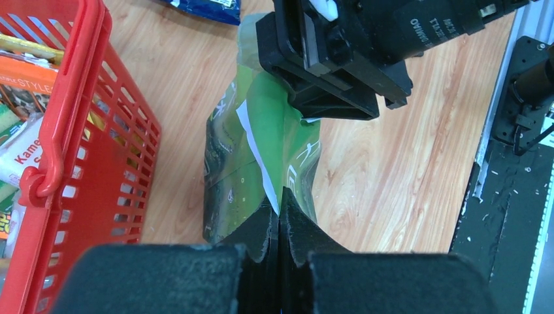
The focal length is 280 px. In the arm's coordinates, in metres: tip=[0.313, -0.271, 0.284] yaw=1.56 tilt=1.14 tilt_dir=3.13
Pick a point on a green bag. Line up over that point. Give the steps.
Green bag: at (262, 142)
Going straight down, the gripper lands at: (279, 192)
Error right in the image ≈ -0.008 m
Error up in the image ≈ 0.019 m
Image right, in the arm's axes = (cos(yaw), sin(yaw)) = (cos(1.56), sin(1.56)) = (0.011, 1.000)
Image up, in the arm's axes = (-sin(yaw), cos(yaw)) = (-1.000, 0.011)
Move = error right × image right + error up × image up = -0.008 × (0.011, 1.000) + 0.019 × (-1.000, 0.011) = (-0.019, -0.008) m
Goal = tip + move = (0.313, -0.271) + (-0.019, -0.008) = (0.294, -0.279) m
Length of the move = √((-0.019)² + (-0.008)²) = 0.021 m
Already lined up (within 0.02 m)? 0.021 ≥ 0.02, so no
